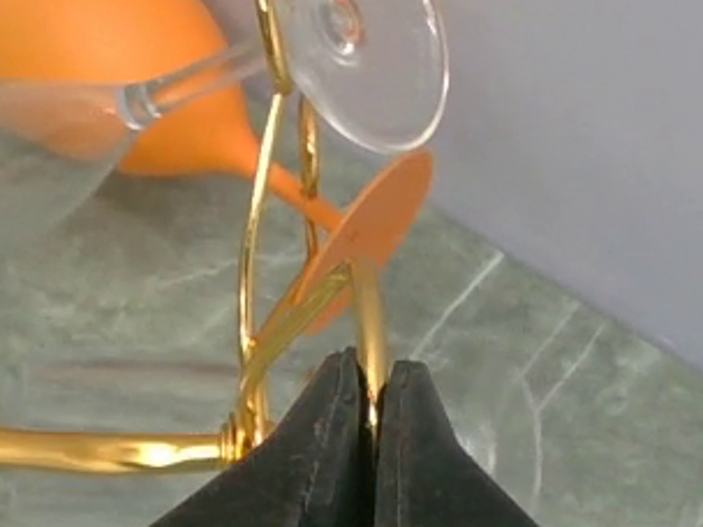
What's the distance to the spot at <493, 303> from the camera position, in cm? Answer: Around 46.4 centimeters.
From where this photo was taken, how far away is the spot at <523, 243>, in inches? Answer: 18.5 inches, roughly.
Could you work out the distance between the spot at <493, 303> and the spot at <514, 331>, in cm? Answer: About 1.6 centimeters apart.
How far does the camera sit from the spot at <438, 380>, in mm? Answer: Close to 442 millimeters.
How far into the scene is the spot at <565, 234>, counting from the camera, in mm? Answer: The camera is 448 millimeters from the spot at <565, 234>.
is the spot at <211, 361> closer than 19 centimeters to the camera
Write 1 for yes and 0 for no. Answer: 0
